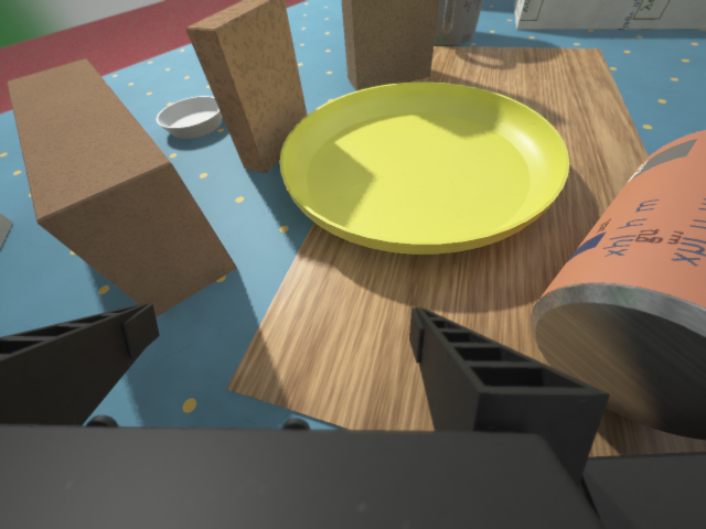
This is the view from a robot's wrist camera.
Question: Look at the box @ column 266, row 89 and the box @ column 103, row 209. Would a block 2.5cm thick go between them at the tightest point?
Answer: Yes.

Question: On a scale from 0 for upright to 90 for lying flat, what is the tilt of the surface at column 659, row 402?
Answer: About 0 deg.

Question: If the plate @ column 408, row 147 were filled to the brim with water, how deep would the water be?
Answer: About 1.9cm.

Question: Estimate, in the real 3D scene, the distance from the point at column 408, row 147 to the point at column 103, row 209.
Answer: About 20.0cm.

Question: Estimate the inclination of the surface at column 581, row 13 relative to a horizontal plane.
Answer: About 90 deg.

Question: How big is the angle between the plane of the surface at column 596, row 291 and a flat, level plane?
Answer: About 59 deg.

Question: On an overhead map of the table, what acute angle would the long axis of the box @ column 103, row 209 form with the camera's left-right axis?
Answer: About 50 deg.

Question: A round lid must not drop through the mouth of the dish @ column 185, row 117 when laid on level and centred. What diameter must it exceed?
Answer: About 5.9cm.

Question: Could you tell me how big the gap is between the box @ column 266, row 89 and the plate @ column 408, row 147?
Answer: About 1.5cm.

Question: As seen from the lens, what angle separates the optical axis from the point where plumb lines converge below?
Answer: About 38 deg.

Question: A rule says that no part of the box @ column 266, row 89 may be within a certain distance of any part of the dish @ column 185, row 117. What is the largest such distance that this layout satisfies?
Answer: About 6.1cm.

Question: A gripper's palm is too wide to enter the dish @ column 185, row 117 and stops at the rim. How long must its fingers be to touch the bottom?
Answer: About 1.1cm.

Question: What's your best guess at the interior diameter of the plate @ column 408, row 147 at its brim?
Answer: About 18.5cm.

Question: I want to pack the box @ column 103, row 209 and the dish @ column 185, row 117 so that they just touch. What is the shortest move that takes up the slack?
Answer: About 2.1cm.

